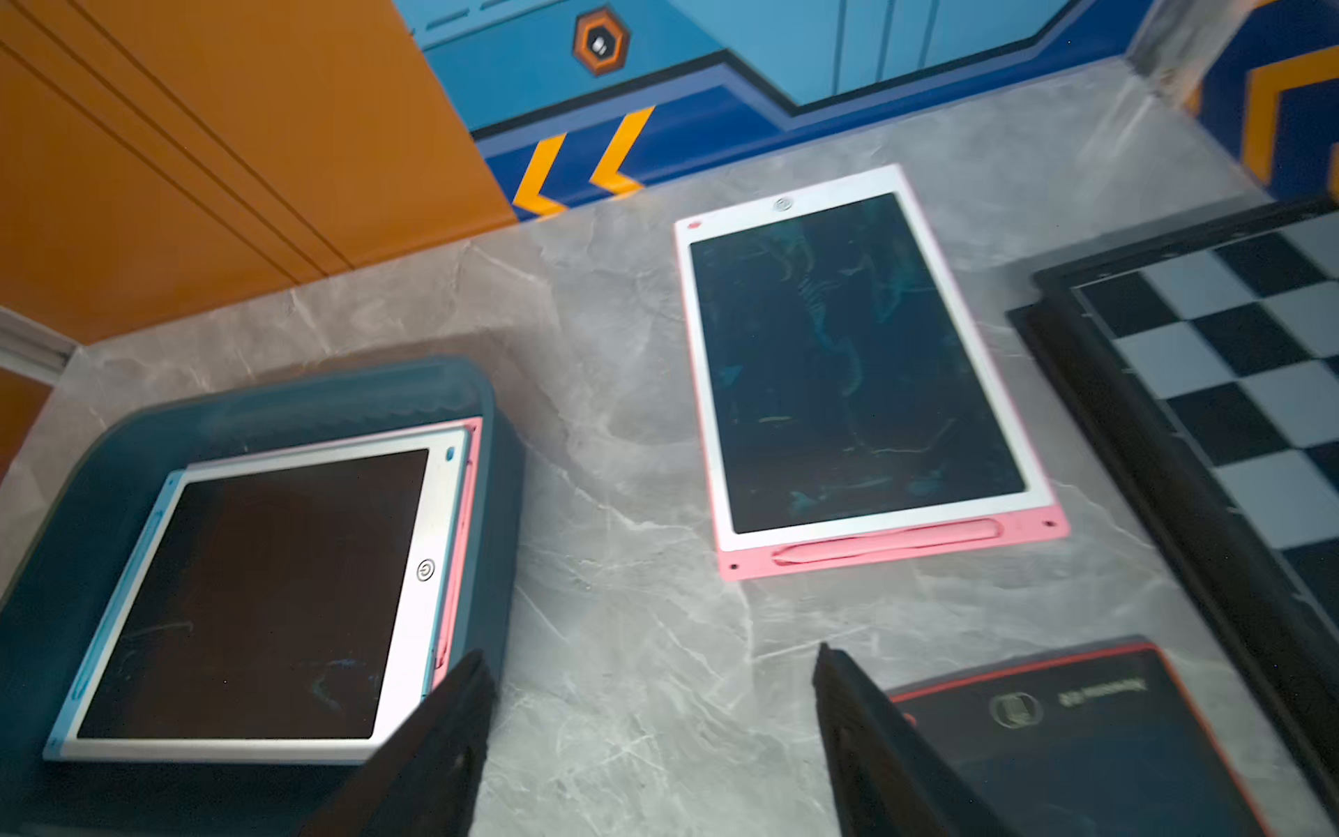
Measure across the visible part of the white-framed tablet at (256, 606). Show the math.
True size: about 20.8 cm
Edge pixels: (254, 761), (258, 453)
Size in the image = sqrt((258 - 254)^2 + (761 - 453)^2) = 308 px
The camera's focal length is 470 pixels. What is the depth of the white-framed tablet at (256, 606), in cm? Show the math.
Depth = focal length * true size / size in the image = 470 * 20.8 / 308 = 31.7 cm
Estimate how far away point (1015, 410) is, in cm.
28.4
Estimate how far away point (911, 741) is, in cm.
6.9
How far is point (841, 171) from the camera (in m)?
0.40
